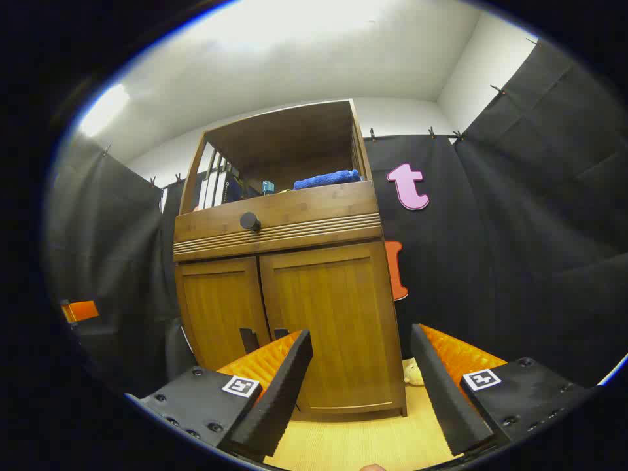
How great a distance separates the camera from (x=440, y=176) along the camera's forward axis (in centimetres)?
102.5

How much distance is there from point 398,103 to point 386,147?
163.6 cm

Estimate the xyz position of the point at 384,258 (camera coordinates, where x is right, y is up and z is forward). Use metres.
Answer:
(0.148, -0.055, 0.422)

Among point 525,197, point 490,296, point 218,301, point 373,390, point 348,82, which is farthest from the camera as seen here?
point 348,82

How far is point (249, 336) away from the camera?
0.41 meters

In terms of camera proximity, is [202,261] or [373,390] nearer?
[373,390]

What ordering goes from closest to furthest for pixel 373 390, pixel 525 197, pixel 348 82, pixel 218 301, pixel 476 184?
pixel 373 390, pixel 218 301, pixel 525 197, pixel 476 184, pixel 348 82

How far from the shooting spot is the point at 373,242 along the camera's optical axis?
1.428ft

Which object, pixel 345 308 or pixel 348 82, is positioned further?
pixel 348 82

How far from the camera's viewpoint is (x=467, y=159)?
38.47 inches

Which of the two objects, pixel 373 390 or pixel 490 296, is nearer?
pixel 373 390

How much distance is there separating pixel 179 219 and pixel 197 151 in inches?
14.53

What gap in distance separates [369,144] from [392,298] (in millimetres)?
1137

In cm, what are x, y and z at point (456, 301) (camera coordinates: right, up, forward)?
(71.7, -39.1, 84.5)

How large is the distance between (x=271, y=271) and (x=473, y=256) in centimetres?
101.4

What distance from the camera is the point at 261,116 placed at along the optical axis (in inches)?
27.07

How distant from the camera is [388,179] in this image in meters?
1.09

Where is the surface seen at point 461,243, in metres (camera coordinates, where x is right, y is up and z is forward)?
(0.770, -0.046, 0.903)

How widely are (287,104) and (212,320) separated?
261.0 cm

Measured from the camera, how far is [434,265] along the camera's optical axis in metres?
0.93

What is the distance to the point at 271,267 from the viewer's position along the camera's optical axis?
465mm

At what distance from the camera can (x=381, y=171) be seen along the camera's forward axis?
1109 mm

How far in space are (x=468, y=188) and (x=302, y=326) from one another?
1.20 metres
